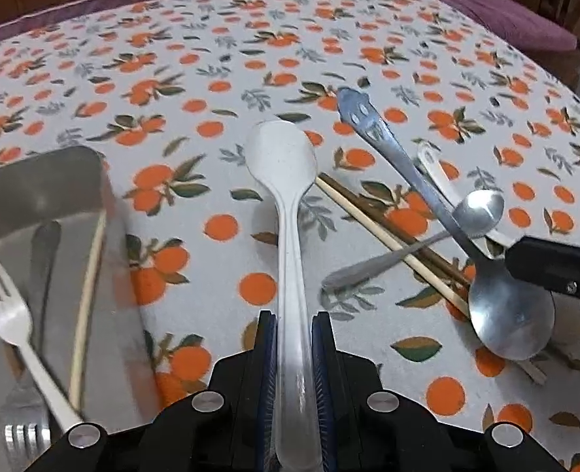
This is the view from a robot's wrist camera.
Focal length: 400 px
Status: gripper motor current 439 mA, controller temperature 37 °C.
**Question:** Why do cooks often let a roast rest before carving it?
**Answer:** Resting lets the juices settle back into the meat, so less is lost when it is cut.

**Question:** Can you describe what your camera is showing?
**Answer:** A spoon is held upright in front of a table with a floral-patterned cloth, where more utensils lie on the right and a grey container with forks and other utensils stands on the left.

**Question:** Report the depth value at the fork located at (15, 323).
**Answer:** approx. 17.6 centimeters

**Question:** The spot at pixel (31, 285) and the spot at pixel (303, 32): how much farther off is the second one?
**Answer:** approx. 23.8 centimeters

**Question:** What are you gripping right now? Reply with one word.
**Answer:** Spoon

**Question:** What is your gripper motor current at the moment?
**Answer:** My gripper motor current is 439 mA.

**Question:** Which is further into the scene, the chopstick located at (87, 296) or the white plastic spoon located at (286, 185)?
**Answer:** the chopstick

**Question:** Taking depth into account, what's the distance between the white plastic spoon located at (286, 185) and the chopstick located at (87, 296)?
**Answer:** approx. 13.0 centimeters

